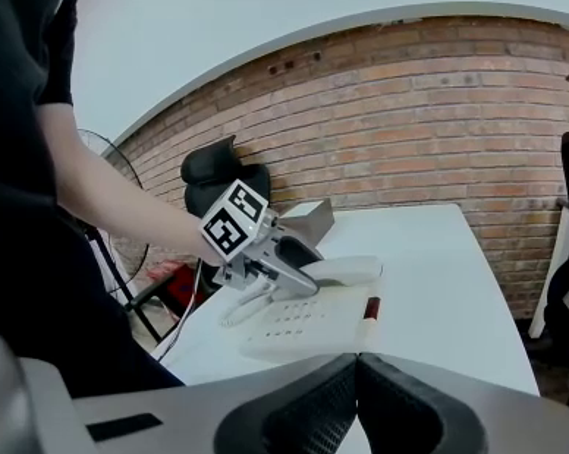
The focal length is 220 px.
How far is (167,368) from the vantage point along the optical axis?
355 millimetres

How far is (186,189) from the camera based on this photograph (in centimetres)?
118.5

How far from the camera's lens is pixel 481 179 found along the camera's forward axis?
1.990ft

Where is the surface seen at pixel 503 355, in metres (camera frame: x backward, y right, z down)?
(-0.156, 0.254, 0.159)

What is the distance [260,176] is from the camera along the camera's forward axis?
3.131 feet

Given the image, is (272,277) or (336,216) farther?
(336,216)

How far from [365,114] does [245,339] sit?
0.82 metres

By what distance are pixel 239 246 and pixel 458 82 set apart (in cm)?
87.0

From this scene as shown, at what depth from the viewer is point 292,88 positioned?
0.86 metres

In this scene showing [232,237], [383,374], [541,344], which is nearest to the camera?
[383,374]

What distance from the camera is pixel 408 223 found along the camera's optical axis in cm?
61.7

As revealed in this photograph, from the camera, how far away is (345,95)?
0.77 meters

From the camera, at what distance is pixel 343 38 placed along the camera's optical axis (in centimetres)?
69.5

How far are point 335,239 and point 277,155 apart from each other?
0.53 m

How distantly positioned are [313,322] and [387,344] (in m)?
0.11

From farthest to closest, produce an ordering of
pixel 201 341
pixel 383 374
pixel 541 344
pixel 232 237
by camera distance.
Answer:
pixel 541 344
pixel 201 341
pixel 232 237
pixel 383 374

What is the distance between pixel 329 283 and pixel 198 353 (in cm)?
26.7

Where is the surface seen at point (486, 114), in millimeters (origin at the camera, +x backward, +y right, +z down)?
(-530, 672, -427)

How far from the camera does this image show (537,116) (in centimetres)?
41.8

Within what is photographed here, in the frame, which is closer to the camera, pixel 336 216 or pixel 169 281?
pixel 336 216

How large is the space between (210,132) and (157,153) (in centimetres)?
51.1

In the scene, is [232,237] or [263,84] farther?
[263,84]

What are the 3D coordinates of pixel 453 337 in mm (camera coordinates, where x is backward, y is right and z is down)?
(-218, 219, 152)
